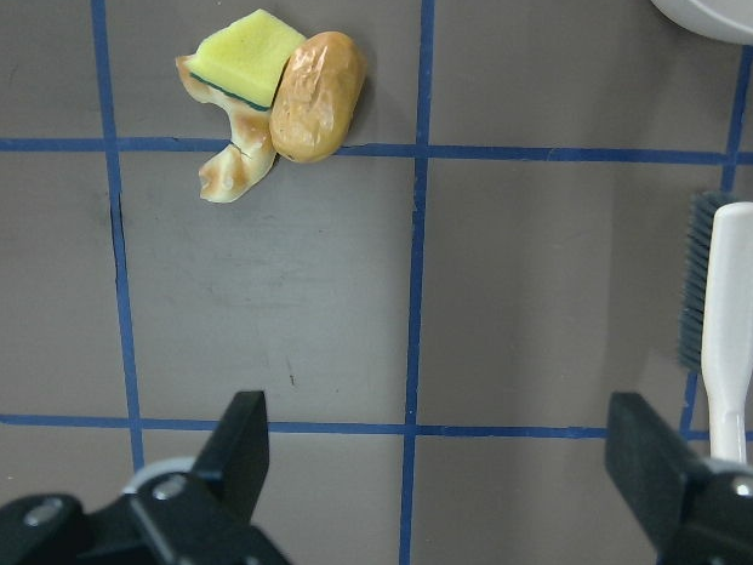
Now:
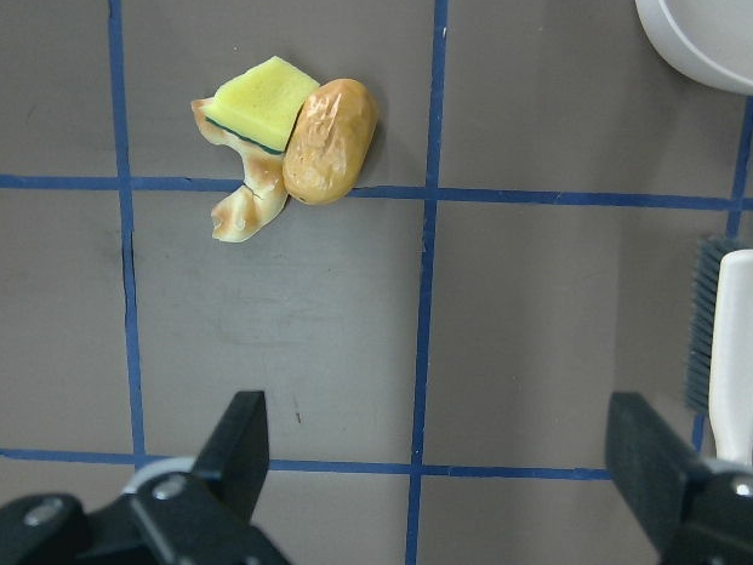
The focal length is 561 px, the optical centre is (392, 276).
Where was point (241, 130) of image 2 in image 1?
[227, 85]
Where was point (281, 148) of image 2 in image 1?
[268, 104]
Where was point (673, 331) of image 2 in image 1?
[667, 288]
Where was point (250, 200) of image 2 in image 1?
[238, 159]
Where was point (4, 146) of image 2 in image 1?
out of view
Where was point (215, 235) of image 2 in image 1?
[203, 196]
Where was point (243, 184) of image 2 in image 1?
[230, 143]
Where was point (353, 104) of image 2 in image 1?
[340, 57]
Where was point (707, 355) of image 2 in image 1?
[700, 311]
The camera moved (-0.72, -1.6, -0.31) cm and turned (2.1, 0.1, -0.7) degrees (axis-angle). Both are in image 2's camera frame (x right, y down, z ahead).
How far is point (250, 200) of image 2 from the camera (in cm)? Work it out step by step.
Same point in image 1: (238, 159)
Lens distortion: small
With the camera's turn undone = (238, 159) rotated by (-2.1, -0.1, 0.7) degrees = (239, 178)
Parallax in y = 178 − 200 = -22 px
Pixels from centre = 178 − 276 = -98 px
Depth = (focal length × move down − pixels from centre × move ahead) ÷ parallax = (561 × (-1.6) − (-98) × (-0.31)) ÷ (-22) = (-897.6 − 30.38) ÷ (-22) = -927.98 ÷ (-22) = 42.2 cm
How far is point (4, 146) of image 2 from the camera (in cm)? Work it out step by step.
Same point in image 1: out of view, so can't triangulate
Estimated depth ≈ 43.6 cm
